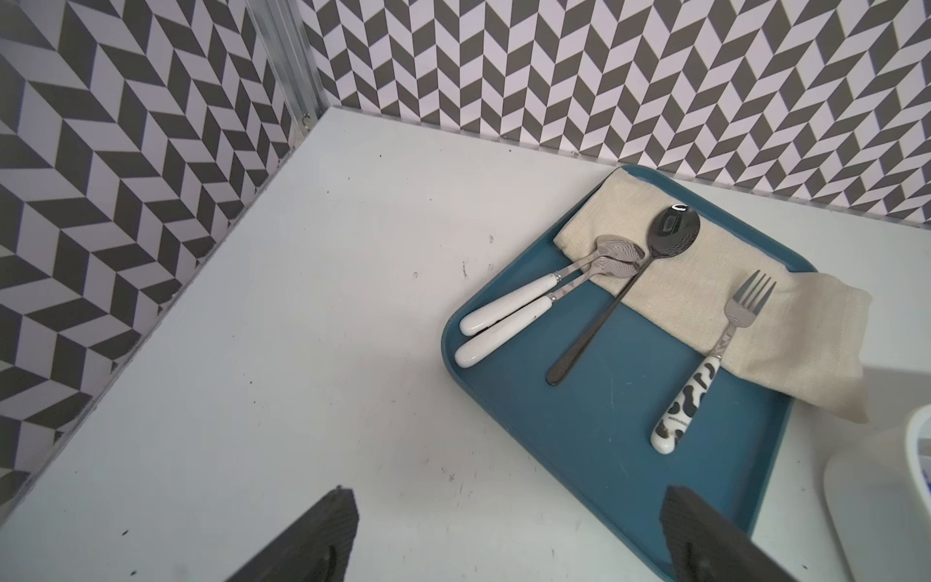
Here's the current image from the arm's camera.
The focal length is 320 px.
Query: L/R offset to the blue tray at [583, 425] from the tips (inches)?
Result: Just about 2.7 inches right.
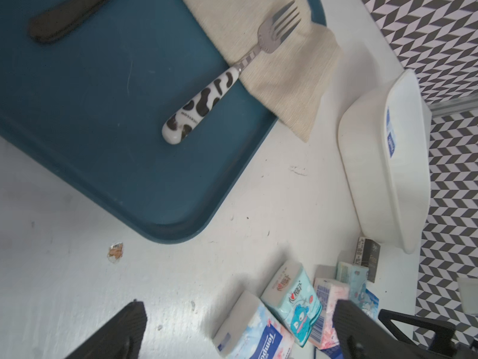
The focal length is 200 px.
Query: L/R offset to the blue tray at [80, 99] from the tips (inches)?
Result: Just about 3.5 inches left.
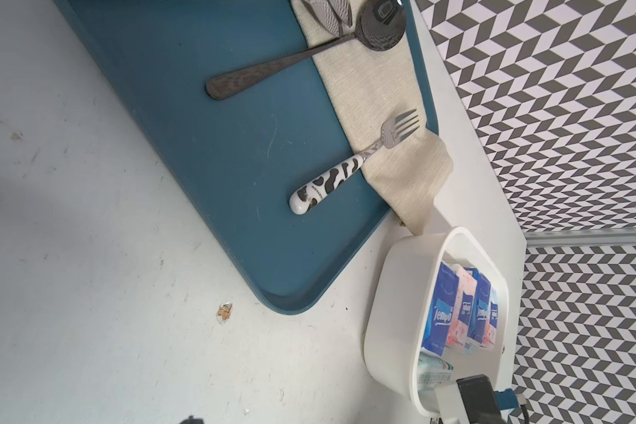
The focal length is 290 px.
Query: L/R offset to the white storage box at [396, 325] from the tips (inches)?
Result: Just about 2.7 inches right.
